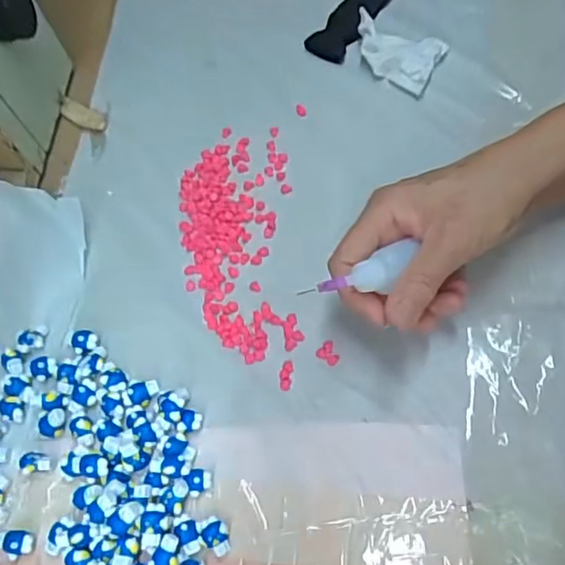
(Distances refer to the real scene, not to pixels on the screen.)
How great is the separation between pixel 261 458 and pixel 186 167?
0.22 m

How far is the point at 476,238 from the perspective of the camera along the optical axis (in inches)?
11.64

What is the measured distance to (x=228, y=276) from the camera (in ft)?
1.26

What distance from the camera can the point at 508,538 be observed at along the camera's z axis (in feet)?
0.92

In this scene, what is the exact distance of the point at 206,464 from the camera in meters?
0.33

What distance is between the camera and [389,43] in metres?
0.44

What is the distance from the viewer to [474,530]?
28.6 cm

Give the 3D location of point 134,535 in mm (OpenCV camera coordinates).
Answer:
(-80, 138, 297)

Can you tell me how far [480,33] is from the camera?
1.496 feet

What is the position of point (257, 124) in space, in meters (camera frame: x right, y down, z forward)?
(-0.016, -0.111, 0.436)

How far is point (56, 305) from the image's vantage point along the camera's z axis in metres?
0.39

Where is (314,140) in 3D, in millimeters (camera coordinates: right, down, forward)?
(25, -98, 425)

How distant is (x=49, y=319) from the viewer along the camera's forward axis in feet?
1.26

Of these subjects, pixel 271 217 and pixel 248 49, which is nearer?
pixel 271 217

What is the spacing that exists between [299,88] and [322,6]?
0.259 ft

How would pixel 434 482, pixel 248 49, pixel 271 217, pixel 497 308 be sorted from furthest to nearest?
pixel 248 49
pixel 271 217
pixel 497 308
pixel 434 482

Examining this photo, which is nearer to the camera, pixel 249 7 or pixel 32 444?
pixel 32 444

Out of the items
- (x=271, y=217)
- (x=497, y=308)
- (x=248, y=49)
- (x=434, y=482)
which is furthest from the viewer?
(x=248, y=49)

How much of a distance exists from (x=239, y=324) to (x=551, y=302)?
198 millimetres

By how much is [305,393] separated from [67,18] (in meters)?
0.37

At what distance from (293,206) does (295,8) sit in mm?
171

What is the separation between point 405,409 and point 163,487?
0.484 ft

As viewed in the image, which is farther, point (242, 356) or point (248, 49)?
point (248, 49)
